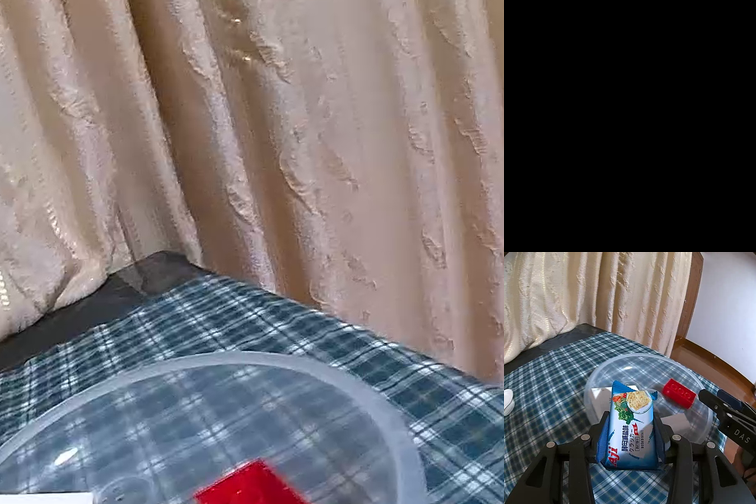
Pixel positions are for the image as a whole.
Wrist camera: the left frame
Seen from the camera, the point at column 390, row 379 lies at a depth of 25.4cm.
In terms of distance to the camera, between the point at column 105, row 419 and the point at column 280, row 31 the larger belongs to the point at column 280, row 31.
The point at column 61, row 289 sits 57.3cm from the camera.
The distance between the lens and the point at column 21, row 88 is 56.9cm.
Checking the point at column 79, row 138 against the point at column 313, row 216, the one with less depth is the point at column 79, row 138.
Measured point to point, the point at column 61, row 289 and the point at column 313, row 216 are 33.7cm apart.
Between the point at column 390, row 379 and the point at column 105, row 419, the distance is 15.8cm.
